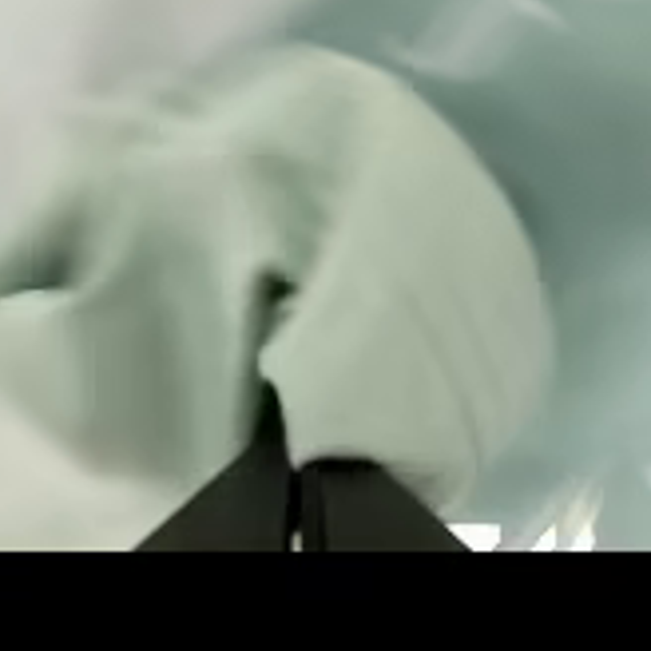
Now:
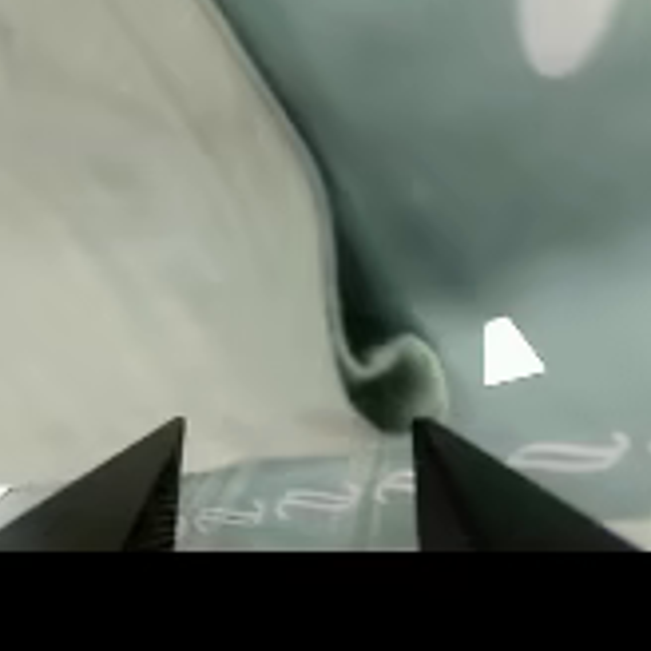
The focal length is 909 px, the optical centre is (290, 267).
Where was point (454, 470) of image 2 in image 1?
on the gripper
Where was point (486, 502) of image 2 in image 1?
on the gripper
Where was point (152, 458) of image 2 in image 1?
on the gripper
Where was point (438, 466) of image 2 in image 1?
on the gripper
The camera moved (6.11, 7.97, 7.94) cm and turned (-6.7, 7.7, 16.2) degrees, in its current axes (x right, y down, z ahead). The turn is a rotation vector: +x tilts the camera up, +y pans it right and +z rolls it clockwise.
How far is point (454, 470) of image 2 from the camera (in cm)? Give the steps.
Same point in image 1: it moves with the camera, so can't triangulate
Depth by eye ≈ 16.5 cm
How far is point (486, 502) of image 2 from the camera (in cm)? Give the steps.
Same point in image 1: it moves with the camera, so can't triangulate
Depth by eye ≈ 15.0 cm
